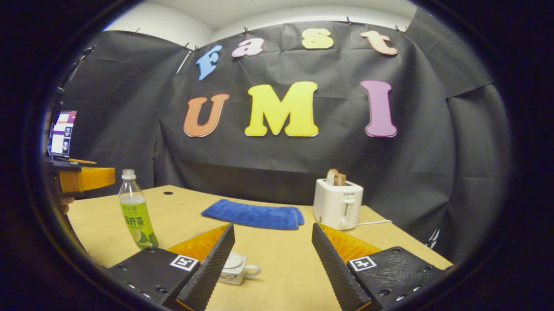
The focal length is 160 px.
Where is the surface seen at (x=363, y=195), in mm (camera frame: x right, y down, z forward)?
(385, 198, 600)

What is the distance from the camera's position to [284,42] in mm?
737

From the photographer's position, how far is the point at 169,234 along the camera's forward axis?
0.986 ft

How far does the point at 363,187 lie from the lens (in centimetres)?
59.3

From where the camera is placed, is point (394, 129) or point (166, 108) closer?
point (394, 129)

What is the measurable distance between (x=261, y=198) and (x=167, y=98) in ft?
3.26

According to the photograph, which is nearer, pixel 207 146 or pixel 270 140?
pixel 270 140

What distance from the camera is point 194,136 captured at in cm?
79.0

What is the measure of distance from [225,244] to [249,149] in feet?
2.04

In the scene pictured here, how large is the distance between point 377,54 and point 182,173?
133.0cm

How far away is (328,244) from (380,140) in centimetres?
60.7

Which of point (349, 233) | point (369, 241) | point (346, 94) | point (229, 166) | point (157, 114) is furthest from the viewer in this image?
point (157, 114)

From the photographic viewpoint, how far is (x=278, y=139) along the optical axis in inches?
27.15

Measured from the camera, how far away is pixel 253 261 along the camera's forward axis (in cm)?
25.9

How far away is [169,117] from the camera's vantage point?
834mm

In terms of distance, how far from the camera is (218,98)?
79.9 centimetres

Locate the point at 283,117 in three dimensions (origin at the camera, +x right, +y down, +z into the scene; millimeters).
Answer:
(28, -194, 693)

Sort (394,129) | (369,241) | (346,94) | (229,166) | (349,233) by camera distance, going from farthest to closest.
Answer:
(229,166), (346,94), (394,129), (349,233), (369,241)

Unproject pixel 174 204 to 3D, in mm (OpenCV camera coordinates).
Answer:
(-420, 230, 515)

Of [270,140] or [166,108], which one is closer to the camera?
[270,140]

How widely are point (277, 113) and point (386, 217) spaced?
2.447ft

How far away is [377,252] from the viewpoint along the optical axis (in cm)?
6.5

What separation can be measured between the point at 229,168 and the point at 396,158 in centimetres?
75.2
